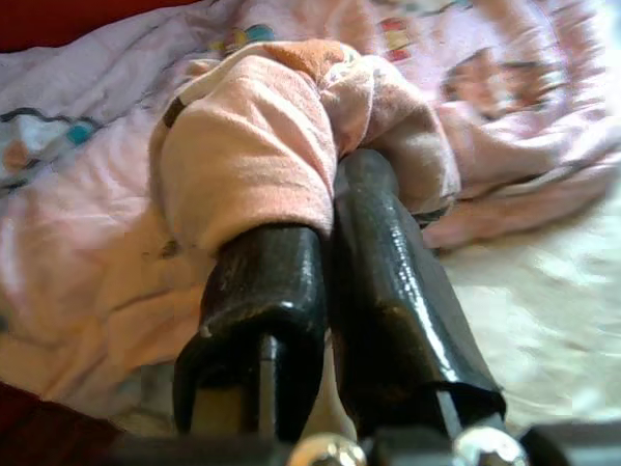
Input: How far from the camera would you say the spot at column 359, row 19 is? Round it.
Output: Approx. 0.69 metres.
Input: depth of the pink cloth @ column 277, row 129
Round it.
Output: Approx. 0.07 metres.
Input: distance camera the spot at column 601, row 286
Round it.
Output: Approx. 0.42 metres.
Input: In this picture, how far from the camera is the spot at column 225, row 340? Round it.
Output: Approx. 0.08 metres.
Input: Need to know the nearer one: the spot at column 224, row 328 or the spot at column 131, row 432.
Output: The spot at column 224, row 328.
Input: Which object has the greater depth, the spot at column 387, row 409 or the spot at column 525, row 219?
Output: The spot at column 525, row 219.
Input: How far is the pink cloth @ column 277, row 129 to the spot at column 525, row 219? Round it.
Output: Approx. 0.45 metres.
Input: What distance is there between the spot at column 225, row 340 and the spot at column 601, row 286? Round it.
Output: Approx. 0.46 metres.
